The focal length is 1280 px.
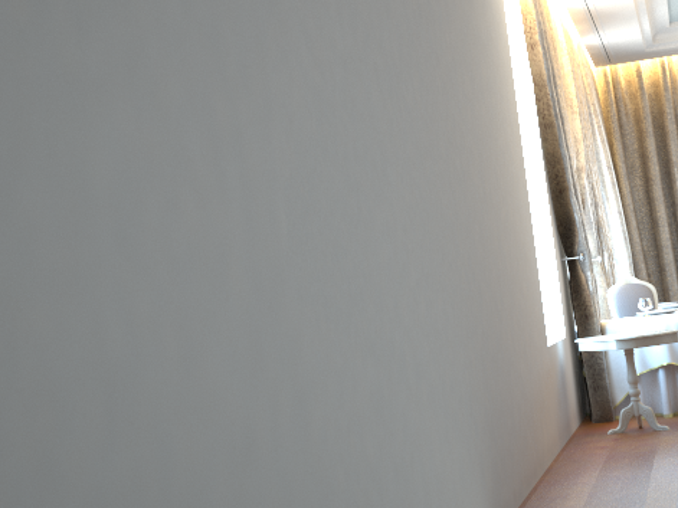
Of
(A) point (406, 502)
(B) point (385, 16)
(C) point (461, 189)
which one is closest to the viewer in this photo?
(A) point (406, 502)

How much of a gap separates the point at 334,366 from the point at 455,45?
142 inches

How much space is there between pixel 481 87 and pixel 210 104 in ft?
16.4

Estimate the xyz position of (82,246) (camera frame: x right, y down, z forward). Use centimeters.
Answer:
(-50, -1, 248)

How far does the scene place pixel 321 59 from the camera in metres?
4.39

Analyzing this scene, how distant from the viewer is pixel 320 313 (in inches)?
158

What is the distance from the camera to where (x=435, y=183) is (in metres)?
6.16

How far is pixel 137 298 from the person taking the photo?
270cm

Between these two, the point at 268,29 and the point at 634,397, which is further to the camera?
the point at 634,397

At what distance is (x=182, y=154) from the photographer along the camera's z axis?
304cm

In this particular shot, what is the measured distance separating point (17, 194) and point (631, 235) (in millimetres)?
15473

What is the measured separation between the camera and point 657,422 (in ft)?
33.7

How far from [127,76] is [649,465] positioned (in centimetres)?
643

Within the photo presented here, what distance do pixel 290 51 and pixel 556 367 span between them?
257 inches

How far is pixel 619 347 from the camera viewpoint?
10063 mm

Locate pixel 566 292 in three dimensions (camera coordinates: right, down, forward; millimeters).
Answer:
(2046, 344, 11636)

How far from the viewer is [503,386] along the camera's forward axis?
7387 millimetres

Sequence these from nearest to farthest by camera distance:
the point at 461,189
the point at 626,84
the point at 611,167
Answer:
the point at 461,189 → the point at 611,167 → the point at 626,84

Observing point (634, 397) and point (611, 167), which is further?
point (611, 167)

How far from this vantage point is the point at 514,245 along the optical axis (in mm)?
8647

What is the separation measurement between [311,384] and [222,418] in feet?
2.49

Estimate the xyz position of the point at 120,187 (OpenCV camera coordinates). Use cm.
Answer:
(-46, -14, 268)

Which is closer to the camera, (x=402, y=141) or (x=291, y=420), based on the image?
(x=291, y=420)
